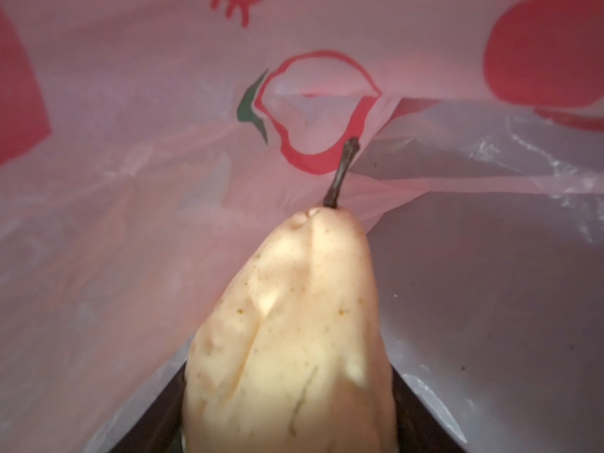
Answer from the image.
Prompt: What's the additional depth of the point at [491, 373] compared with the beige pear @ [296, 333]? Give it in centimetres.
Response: 10 cm

